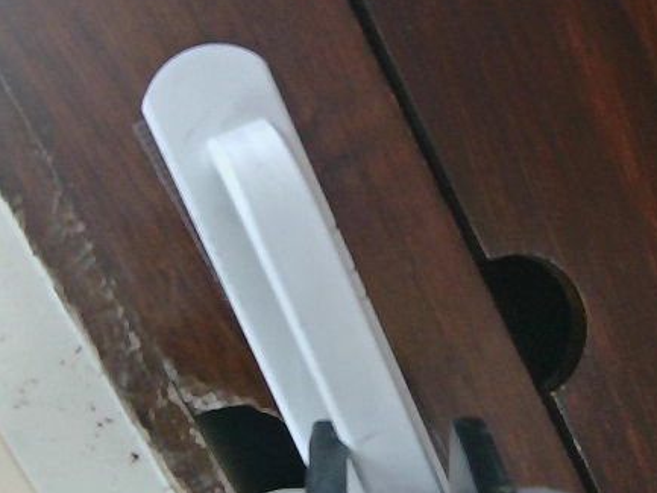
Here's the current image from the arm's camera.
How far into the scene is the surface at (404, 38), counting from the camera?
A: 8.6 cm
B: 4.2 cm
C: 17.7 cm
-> C: 17.7 cm
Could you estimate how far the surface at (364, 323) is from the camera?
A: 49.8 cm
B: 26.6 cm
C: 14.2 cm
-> C: 14.2 cm
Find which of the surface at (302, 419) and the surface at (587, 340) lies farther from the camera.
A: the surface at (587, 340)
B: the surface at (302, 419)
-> A: the surface at (587, 340)
